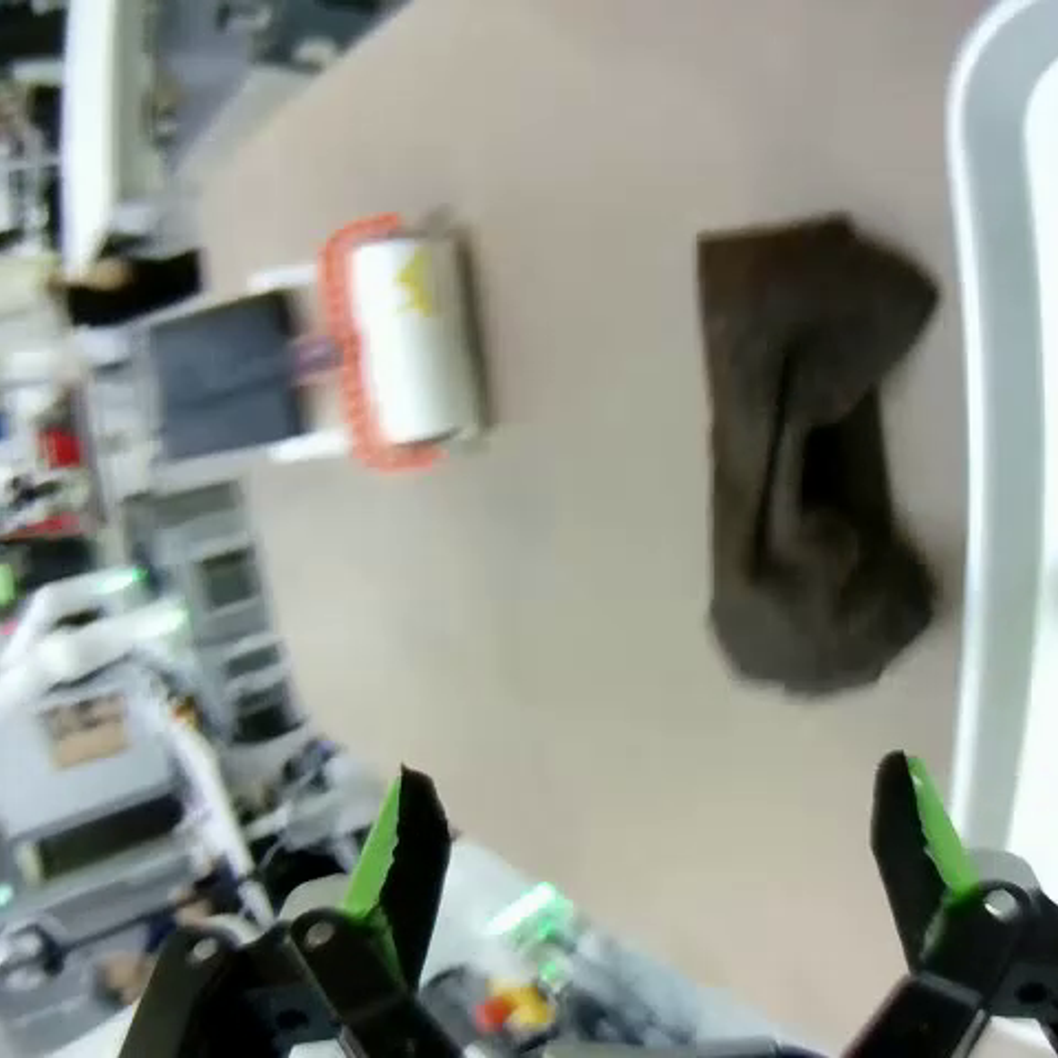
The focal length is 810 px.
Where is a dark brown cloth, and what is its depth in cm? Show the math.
Position in the image: (814, 532)
Edges: (813, 219), (832, 693)
Size in the image = sqrt((832 - 813)^2 + (693 - 219)^2) = 474 px
True size ≈ 16.6 cm
Depth = focal length * true size / size in the image = 810 * 16.6 / 474 = 28.4 cm
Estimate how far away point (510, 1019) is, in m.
0.878
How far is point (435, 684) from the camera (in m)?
0.569
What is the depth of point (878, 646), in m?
0.263
